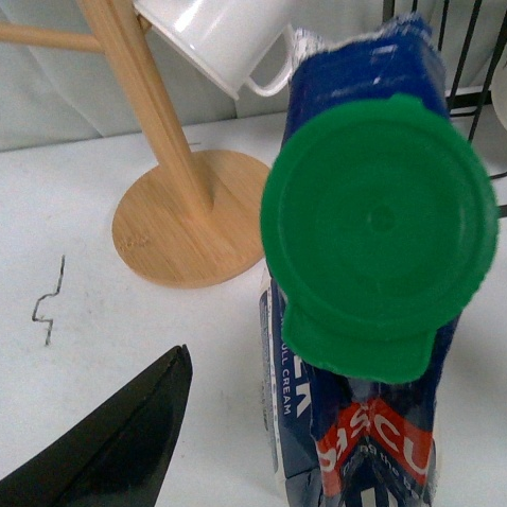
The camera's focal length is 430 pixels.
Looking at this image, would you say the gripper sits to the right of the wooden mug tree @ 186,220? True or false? true
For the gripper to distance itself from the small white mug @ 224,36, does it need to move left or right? right
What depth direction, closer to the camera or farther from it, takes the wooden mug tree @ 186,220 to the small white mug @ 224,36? closer
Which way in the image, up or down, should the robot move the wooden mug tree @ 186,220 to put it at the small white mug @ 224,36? up
